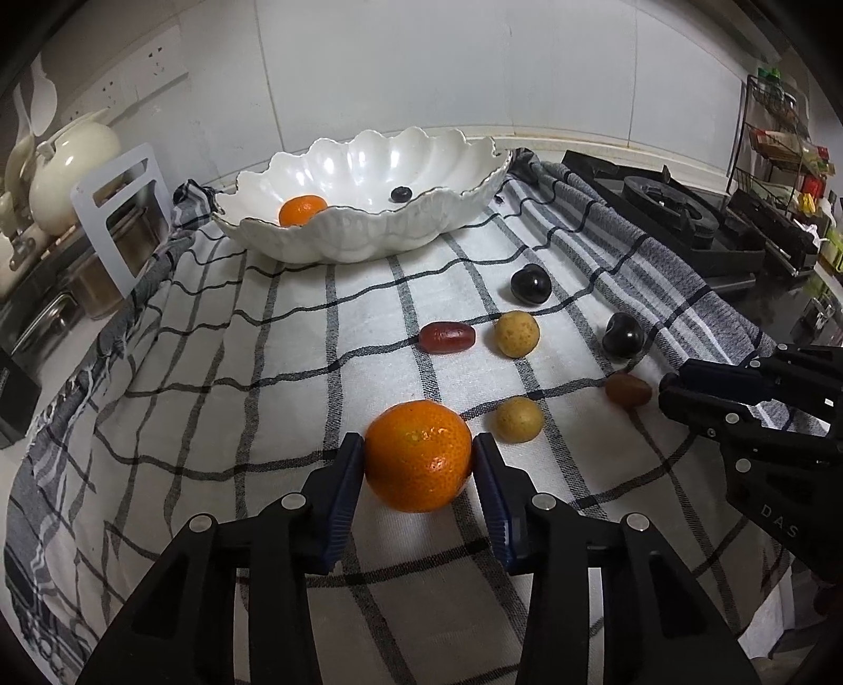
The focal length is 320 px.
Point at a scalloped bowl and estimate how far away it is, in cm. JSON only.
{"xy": [369, 236], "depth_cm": 19.8}
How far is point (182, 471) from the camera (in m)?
0.142
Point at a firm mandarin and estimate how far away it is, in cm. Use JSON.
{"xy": [418, 454], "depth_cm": 10.3}
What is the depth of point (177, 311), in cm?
23.5
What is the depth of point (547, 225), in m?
0.250
